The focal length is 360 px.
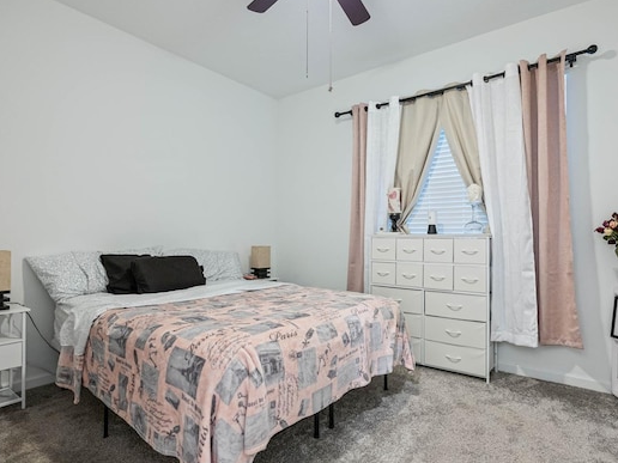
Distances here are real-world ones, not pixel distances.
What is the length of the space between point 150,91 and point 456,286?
3258mm

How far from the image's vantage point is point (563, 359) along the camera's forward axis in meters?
2.63

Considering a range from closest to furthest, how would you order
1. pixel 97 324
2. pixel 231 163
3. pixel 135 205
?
1. pixel 97 324
2. pixel 135 205
3. pixel 231 163

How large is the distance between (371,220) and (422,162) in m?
0.75

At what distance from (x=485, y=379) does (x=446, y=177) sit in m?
1.77

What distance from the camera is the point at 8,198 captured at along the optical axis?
2.73 metres

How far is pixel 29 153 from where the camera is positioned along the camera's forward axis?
112 inches

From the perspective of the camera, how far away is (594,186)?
254 centimetres

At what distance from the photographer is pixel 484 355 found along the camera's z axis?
105 inches

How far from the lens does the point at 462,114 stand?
3130 mm

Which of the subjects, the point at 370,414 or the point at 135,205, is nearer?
the point at 370,414

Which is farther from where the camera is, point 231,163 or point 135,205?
point 231,163

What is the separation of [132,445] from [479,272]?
2.49 m

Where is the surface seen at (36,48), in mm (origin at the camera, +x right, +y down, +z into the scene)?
(-2005, -1356, 2887)

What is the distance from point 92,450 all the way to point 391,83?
3740mm

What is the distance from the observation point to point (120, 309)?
219 centimetres

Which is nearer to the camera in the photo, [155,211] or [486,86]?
[486,86]

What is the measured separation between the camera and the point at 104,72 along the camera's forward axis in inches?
128

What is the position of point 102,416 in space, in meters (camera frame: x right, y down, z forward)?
(-1.25, 1.13, 2.28)

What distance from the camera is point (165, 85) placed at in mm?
3648

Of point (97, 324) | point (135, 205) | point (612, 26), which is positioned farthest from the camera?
point (135, 205)

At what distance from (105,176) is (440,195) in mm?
2960

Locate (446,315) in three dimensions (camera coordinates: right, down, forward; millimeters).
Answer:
(1122, 682, 2849)
